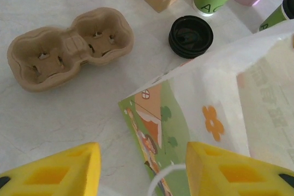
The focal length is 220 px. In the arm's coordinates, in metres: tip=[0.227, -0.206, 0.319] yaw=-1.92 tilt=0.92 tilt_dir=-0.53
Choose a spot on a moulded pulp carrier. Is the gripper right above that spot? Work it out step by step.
Moulded pulp carrier: pixel (71, 47)
Going straight down, the gripper lands at: (99, 170)
Error right in the image: about -0.069 m
Error up in the image: about 0.191 m
Image right, in the arm's axes = (cos(yaw), sin(yaw)) = (cos(-1.92), sin(-1.92)) = (-0.342, -0.940)
Image up, in the arm's axes = (-sin(yaw), cos(yaw)) = (0.940, -0.342)
Move = error right * image right + error up * image up = -0.069 * (-0.342, -0.940) + 0.191 * (0.940, -0.342) = (0.203, 0.000) m
Goal = tip + move = (0.227, -0.206) + (0.203, 0.000) = (0.430, -0.206) m
Distance to move = sqrt(0.203^2 + 0.000^2) = 0.203 m
Lined up (within 0.02 m)? 0.203 >= 0.02, so no
